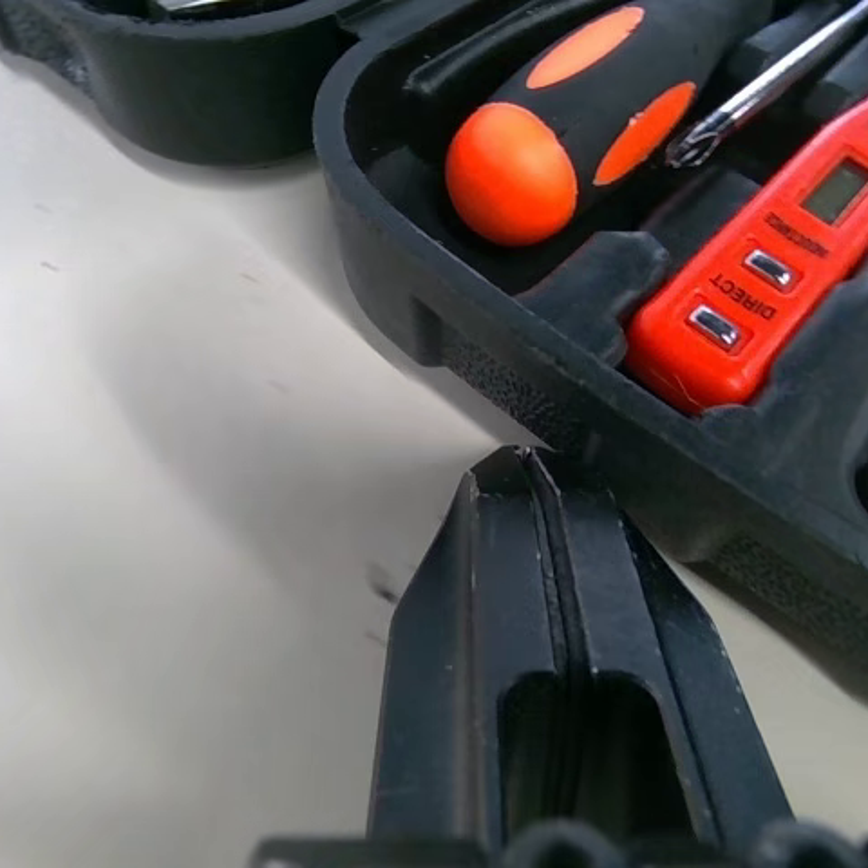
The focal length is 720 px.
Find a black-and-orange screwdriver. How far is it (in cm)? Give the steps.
Location: (584, 113)
Opposite edges: (559, 41), (653, 151)
Apparent size = sqrt((653 - 559)^2 + (151 - 41)^2) = 145 px
True size ≈ 2.2 cm
Depth = focal length * true size / apparent size = 720 * 2.2 / 145 = 10.9 cm
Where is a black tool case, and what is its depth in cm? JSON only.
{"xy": [745, 492], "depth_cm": 6.9}
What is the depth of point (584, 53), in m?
0.110
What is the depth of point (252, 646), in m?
0.089
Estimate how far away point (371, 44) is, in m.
0.103
